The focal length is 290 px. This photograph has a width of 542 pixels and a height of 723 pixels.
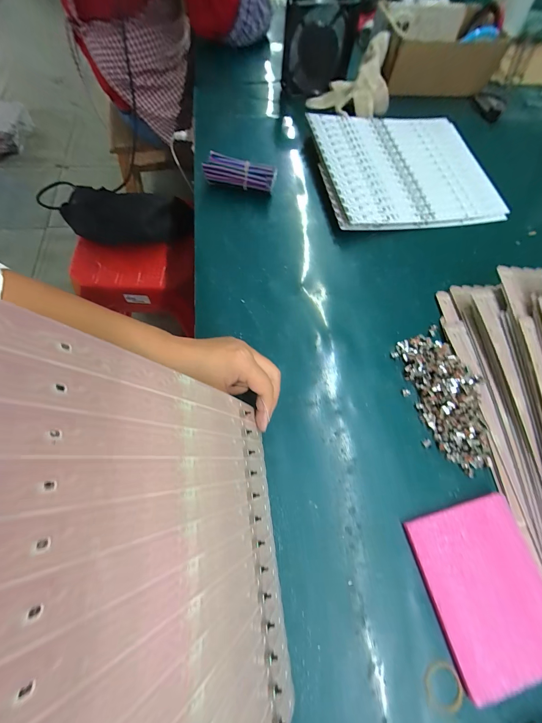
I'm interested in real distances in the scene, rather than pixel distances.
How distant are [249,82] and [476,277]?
1.798 feet

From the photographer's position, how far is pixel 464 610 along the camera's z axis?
265 mm

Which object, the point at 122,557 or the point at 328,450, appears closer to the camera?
the point at 122,557

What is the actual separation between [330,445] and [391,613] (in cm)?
15.4

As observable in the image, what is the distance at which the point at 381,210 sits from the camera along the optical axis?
0.429m

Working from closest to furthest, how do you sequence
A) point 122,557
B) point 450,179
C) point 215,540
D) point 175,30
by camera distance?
point 122,557 < point 215,540 < point 450,179 < point 175,30

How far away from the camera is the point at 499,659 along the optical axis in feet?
0.828

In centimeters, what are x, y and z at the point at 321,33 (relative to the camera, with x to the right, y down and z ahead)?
(8.8, -56.7, 50.5)

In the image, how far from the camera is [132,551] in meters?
0.121

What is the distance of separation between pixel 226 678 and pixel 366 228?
0.481 meters

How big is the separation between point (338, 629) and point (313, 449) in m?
0.154

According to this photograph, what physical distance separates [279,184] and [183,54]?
1.947ft

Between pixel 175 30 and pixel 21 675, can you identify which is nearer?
pixel 21 675

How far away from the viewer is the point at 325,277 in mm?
407

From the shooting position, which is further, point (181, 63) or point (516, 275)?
point (181, 63)

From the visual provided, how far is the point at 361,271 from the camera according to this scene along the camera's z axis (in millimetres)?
414

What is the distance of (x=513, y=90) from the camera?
1.972ft

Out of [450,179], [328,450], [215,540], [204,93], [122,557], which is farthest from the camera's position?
[204,93]

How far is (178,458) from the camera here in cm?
16.4

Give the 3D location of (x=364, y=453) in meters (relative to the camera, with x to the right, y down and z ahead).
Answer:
(0.103, 0.102, 0.320)

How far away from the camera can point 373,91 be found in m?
0.498

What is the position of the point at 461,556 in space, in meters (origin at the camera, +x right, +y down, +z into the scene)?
(0.183, 0.188, 0.281)

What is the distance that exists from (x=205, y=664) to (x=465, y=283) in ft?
1.594
